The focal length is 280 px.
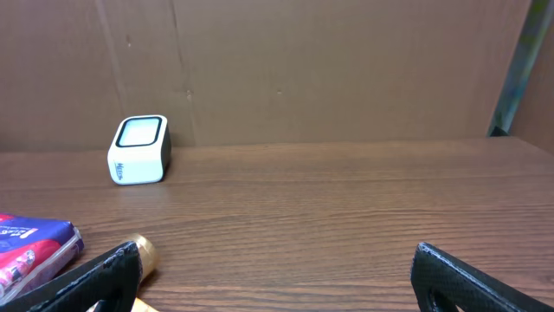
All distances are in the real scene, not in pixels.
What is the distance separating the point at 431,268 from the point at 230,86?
556 millimetres

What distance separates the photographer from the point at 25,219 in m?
0.32

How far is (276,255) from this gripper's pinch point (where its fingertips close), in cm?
25.7

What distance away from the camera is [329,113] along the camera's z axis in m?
0.62

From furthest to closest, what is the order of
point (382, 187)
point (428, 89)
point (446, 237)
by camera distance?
point (428, 89), point (382, 187), point (446, 237)

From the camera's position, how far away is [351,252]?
337 millimetres

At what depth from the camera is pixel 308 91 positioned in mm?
597

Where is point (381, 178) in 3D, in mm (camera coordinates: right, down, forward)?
(186, 42, 488)

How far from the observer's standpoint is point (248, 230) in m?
0.38

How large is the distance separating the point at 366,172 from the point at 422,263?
0.44 m

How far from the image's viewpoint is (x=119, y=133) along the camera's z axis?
510mm

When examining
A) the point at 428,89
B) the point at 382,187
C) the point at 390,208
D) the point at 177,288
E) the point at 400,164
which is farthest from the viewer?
the point at 428,89

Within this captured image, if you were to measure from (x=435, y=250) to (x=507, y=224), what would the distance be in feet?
1.31

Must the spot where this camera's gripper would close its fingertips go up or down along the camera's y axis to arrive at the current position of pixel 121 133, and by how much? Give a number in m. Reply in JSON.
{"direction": "up", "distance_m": 0.075}

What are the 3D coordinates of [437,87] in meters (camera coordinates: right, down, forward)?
(0.348, -0.144, 0.595)

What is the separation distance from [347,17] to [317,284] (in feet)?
1.56

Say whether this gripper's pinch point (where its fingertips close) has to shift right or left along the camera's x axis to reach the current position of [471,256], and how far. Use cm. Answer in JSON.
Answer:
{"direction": "right", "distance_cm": 23.1}

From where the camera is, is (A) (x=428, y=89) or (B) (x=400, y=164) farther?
(A) (x=428, y=89)

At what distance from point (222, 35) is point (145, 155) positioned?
0.27 meters

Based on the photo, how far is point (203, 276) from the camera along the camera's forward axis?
1.022 feet

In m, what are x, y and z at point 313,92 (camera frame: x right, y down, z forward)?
(0.083, -0.133, 0.598)

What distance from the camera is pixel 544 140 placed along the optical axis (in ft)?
1.89

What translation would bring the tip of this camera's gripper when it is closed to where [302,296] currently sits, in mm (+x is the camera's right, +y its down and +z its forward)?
(29, 110, 190)

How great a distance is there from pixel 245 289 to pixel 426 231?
0.24m

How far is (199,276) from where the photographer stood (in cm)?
31.3

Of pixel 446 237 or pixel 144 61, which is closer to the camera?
pixel 446 237

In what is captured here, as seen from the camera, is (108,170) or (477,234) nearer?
(477,234)
